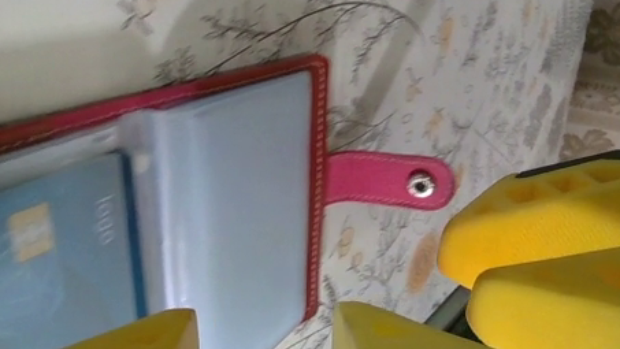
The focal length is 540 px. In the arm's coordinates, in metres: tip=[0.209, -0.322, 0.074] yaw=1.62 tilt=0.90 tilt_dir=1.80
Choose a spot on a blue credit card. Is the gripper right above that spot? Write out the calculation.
Blue credit card: at (13, 275)
Going straight down, the gripper lands at: (104, 248)
Error right in the image ≈ -0.022 m
Error up in the image ≈ 0.003 m
Image right, in the arm's axes = (cos(yaw), sin(yaw)) = (cos(1.62), sin(1.62)) = (-0.049, 0.999)
Image up, in the arm's axes = (-sin(yaw), cos(yaw)) = (-0.999, -0.049)
Move = error right * image right + error up * image up = -0.022 * (-0.049, 0.999) + 0.003 * (-0.999, -0.049) = (-0.002, -0.022) m
Target = tip + move = (0.209, -0.322) + (-0.002, -0.022) = (0.207, -0.344) m
Distance to move = sqrt((-0.002)^2 + (-0.022)^2) = 0.022 m
Lined up (within 0.02 m)? 0.022 >= 0.02, so no
